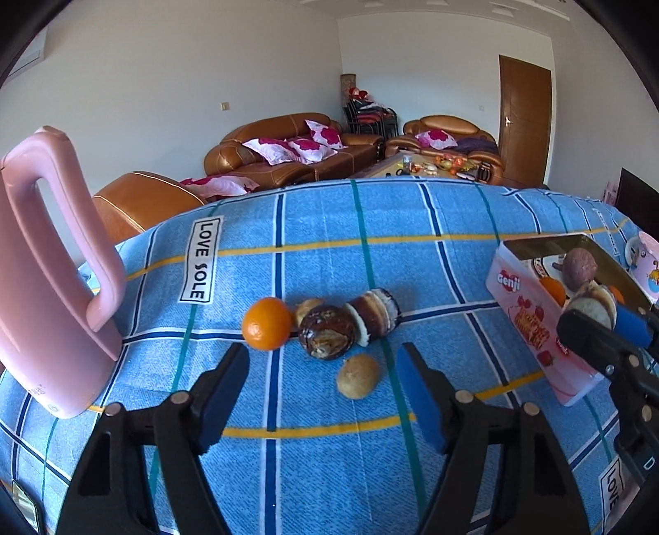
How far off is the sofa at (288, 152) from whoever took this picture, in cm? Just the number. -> 194.9
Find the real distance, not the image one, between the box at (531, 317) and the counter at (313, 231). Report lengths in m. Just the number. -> 0.212
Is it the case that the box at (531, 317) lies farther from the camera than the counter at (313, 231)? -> No.
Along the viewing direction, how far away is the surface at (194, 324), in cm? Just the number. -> 19.7
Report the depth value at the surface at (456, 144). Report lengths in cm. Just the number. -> 262.4
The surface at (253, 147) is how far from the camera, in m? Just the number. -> 1.951
